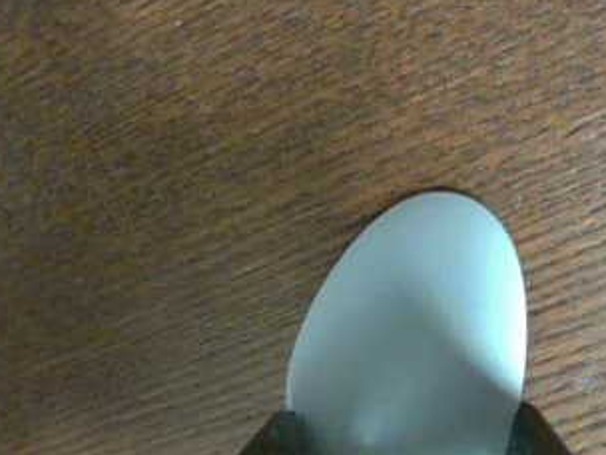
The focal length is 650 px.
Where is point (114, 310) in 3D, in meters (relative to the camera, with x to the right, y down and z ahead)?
(-0.030, 0.013, 0.110)

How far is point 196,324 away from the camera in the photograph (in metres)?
0.11

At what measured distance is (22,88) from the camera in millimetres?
104

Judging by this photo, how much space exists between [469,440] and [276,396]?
3.2 centimetres

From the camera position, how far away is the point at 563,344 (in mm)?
90

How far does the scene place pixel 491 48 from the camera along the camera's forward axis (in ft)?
0.27

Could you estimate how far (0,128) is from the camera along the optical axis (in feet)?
0.35

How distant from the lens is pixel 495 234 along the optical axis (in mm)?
86

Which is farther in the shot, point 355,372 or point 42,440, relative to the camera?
point 42,440

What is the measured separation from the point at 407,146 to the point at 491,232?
0.055ft

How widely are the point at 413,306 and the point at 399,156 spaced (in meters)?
0.02

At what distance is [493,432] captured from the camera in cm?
9.0

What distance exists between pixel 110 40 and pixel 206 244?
33 millimetres

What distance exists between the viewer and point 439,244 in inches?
3.43

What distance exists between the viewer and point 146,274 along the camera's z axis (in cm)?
10.6

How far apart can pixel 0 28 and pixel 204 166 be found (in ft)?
0.12

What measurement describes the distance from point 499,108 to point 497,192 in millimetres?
12

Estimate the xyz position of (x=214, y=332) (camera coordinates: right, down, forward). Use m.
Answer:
(-0.014, 0.016, 0.106)

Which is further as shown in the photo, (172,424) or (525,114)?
(172,424)

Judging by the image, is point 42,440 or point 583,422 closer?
point 583,422

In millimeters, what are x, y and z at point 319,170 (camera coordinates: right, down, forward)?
(3, -8, 94)
